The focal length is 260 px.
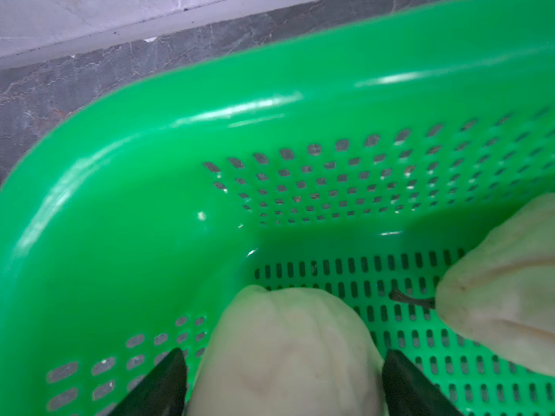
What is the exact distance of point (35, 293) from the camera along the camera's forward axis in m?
0.07

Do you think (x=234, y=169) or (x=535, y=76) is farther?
(x=234, y=169)

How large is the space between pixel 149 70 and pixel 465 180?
19.0 centimetres

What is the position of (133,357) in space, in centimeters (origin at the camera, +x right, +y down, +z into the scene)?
(-5.2, 5.0, 9.7)

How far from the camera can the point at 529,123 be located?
0.06 m

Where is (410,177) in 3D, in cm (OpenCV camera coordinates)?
(4.6, -1.0, 8.7)

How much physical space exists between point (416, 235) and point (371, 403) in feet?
0.25

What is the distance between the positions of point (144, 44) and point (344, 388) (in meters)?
0.21

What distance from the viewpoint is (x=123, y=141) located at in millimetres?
61

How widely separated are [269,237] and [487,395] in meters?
0.12

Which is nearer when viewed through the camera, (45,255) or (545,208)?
(45,255)

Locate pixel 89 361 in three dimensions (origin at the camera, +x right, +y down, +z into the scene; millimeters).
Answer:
(-59, 45, 85)

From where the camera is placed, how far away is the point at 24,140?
19.5 cm

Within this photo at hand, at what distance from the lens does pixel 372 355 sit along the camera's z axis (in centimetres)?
8.8

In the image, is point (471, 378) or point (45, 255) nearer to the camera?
point (45, 255)

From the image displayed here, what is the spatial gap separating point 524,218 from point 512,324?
0.123 feet

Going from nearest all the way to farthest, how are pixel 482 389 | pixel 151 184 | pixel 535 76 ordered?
pixel 535 76 → pixel 151 184 → pixel 482 389

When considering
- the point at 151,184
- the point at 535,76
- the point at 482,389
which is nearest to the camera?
the point at 535,76

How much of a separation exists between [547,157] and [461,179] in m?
0.02

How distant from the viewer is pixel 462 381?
0.389 feet

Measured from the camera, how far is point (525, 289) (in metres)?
0.09

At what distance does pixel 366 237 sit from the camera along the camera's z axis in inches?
5.24

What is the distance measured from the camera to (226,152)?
6.8cm
